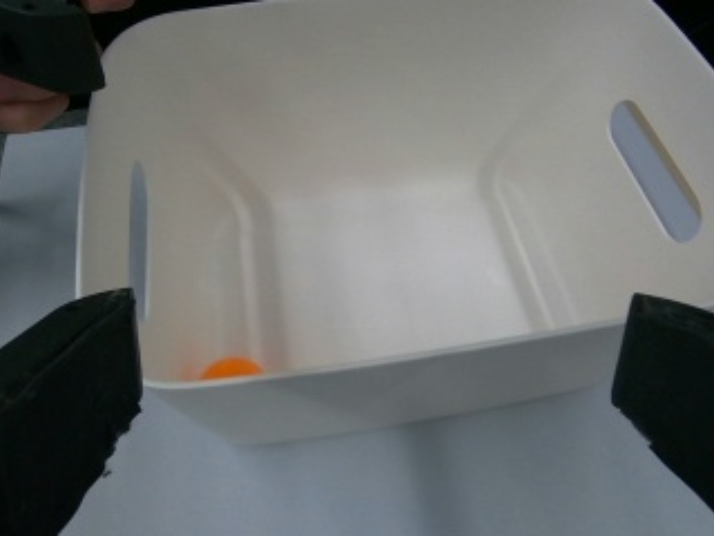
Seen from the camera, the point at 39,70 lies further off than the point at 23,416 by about 7 centimeters.
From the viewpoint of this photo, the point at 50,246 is 32 centimeters away.
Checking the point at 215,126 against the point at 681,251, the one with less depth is the point at 681,251.
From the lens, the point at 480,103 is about 32 centimeters away.
